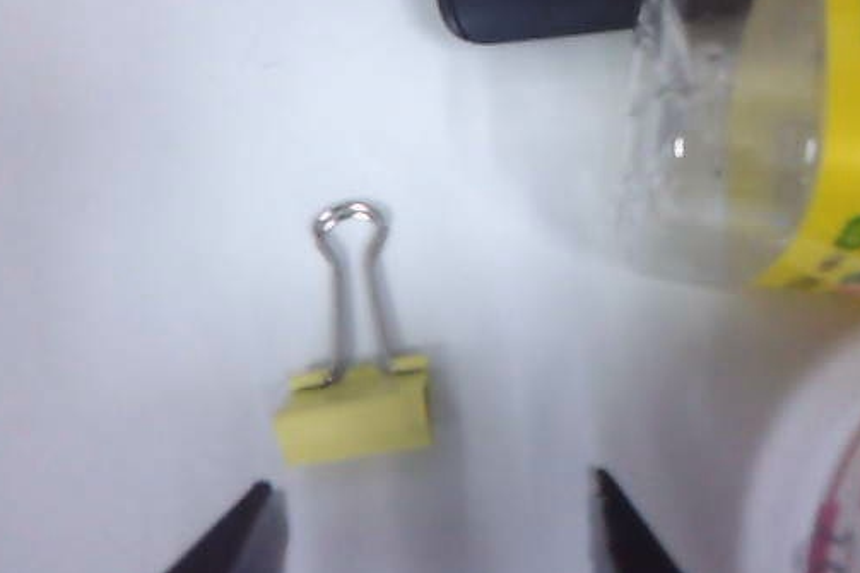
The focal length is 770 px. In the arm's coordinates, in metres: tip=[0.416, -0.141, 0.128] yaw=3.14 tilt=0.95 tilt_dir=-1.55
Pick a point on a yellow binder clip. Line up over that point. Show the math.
Yellow binder clip: at (346, 411)
Where the gripper would land: (463, 517)
Offset right in the image ≈ -0.019 m
Offset up in the image ≈ 0.015 m
Image right, in the arm's axes = (cos(yaw), sin(yaw)) = (cos(3.14), sin(3.14)) = (-1.000, 0.002)
Image up, in the arm's axes = (-sin(yaw), cos(yaw)) = (-0.002, -1.000)
Move = offset right × image right + offset up × image up = -0.019 × (-1.000, 0.002) + 0.015 × (-0.002, -1.000) = (0.019, -0.015) m
Target = tip + move = (0.416, -0.141) + (0.019, -0.015) = (0.435, -0.156) m
Distance to move = √(0.019² + (-0.015)²) = 0.024 m
Already lined up (within 0.02 m)? 0.024 ≥ 0.02, so no
